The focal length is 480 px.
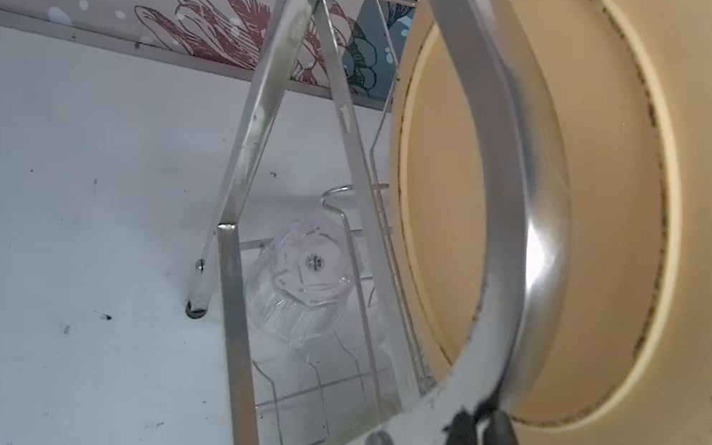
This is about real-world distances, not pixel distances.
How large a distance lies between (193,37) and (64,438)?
14.98 inches

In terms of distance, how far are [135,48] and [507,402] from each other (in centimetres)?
59.2

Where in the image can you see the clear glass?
(303, 284)

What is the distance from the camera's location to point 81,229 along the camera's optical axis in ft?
1.54

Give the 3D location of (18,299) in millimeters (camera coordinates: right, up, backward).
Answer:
(-235, -47, -437)

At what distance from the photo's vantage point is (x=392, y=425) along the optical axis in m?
0.14

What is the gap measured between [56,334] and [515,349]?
1.375 feet

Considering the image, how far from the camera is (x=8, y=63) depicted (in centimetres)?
51.6

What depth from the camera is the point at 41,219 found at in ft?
1.53

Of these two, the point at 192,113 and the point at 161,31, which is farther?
the point at 161,31

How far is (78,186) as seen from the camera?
0.49 metres

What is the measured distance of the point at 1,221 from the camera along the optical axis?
18.02 inches

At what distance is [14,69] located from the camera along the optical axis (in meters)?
0.52

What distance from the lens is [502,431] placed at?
0.09 metres

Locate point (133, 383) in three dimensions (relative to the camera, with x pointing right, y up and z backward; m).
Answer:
(-0.156, -0.108, -0.433)

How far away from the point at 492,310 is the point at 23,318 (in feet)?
1.40

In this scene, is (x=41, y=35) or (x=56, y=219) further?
(x=41, y=35)

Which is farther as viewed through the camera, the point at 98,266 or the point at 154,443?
the point at 98,266
